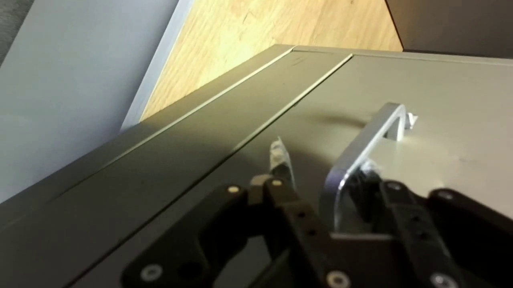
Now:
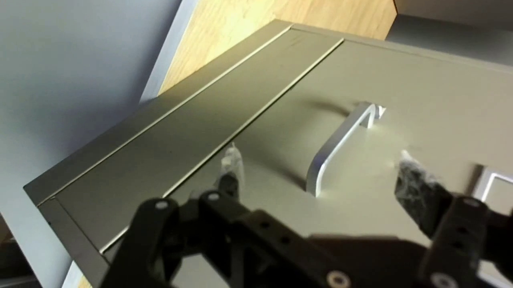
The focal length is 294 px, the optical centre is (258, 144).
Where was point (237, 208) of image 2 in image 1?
on the gripper
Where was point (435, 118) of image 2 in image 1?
[484, 124]
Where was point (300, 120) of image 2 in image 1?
[306, 136]
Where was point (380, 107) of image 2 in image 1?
[411, 114]
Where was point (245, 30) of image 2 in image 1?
[242, 53]
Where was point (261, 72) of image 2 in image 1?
[259, 90]
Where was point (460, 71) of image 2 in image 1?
[501, 74]
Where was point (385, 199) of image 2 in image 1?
hidden
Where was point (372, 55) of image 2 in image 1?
[387, 66]
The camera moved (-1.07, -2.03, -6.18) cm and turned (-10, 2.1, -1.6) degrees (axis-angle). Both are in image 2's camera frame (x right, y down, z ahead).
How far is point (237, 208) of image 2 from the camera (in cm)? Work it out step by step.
Same point in image 1: it moves with the camera, so can't triangulate
Estimated depth ≈ 10.6 cm
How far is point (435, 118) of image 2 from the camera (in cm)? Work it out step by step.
Same point in image 1: (484, 124)
Lens distortion: small
Without the rotation = (484, 124) rotated by (10, -2.1, 1.6) degrees = (474, 79)
Shift in x = 474 − 435 = 39 px
Pixels from centre = 474 − 258 = 216 px
Depth = (focal length × move right − pixels from centre × move ahead) ÷ shift = (294 × (-1.07) − 216 × (-6.18)) ÷ 39 = (-314.58 − (-1334.88)) ÷ 39 = 1020.3 ÷ 39 = 26.2 cm
